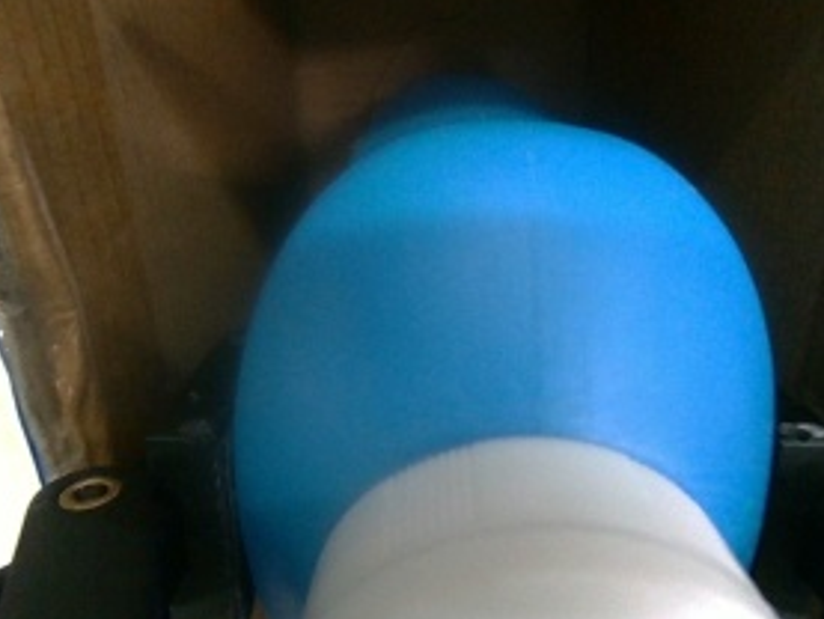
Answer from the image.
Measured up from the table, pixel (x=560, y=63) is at 0 mm.
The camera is 222 mm above the table.
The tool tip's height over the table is 120 mm.
